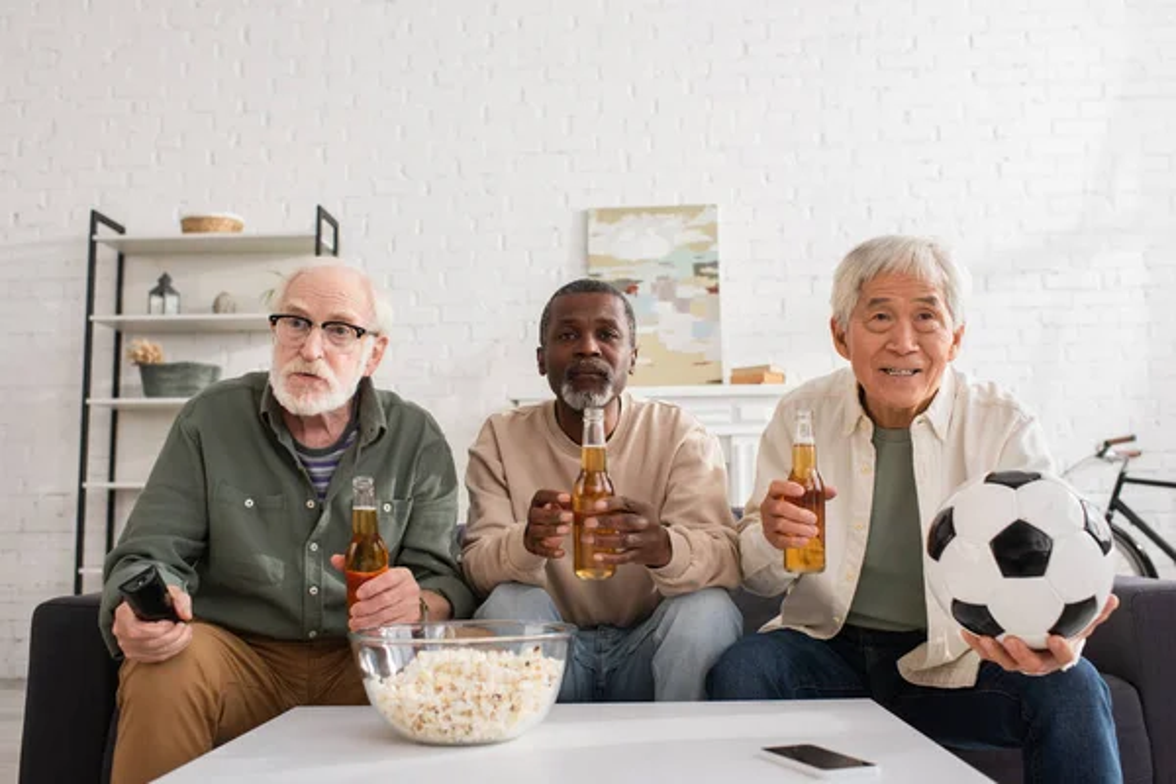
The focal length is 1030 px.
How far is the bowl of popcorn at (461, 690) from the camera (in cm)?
127.1
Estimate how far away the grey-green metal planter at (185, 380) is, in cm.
441.4
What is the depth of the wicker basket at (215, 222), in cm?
440.6
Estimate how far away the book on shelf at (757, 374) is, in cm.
419.5
